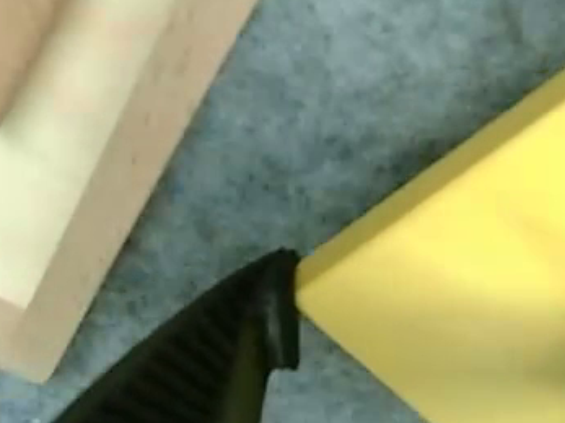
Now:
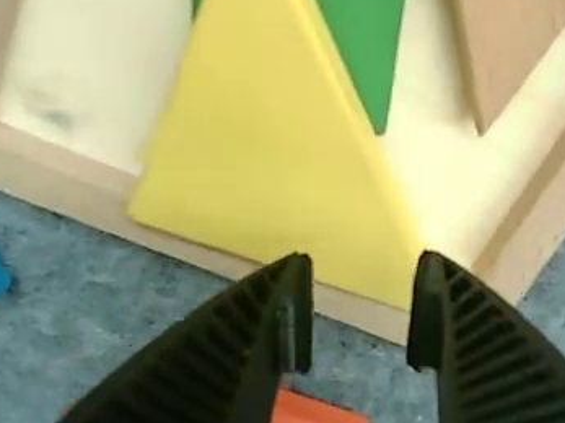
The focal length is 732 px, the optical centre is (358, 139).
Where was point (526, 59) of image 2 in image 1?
[10, 62]
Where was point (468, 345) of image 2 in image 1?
on the gripper
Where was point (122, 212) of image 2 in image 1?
out of view
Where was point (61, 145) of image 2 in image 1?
out of view
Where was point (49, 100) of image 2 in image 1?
out of view
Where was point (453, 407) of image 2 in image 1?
on the gripper
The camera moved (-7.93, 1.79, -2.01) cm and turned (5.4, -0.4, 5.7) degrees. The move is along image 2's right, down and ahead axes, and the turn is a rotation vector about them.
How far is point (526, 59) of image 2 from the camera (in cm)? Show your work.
Same point in image 1: (10, 62)
Lens distortion: small
With the camera's turn undone = (10, 62) rotated by (-5.4, 0.4, -5.7) degrees = (15, 166)
Parallax in x = 15 − 526 = -511 px
Pixels from centre = 15 − 358 = -343 px
Depth = (focal length × move right − pixels from centre × move ahead) / parallax = (732 × (-7.93) − (-343) × (-2.01)) / (-511) = (-5804.76 − 689.43) / (-511) = -6494.19 / (-511) = 12.7 cm
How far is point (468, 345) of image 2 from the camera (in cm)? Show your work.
Same point in image 1: it moves with the camera, so can't triangulate
Estimated depth ≈ 9.9 cm
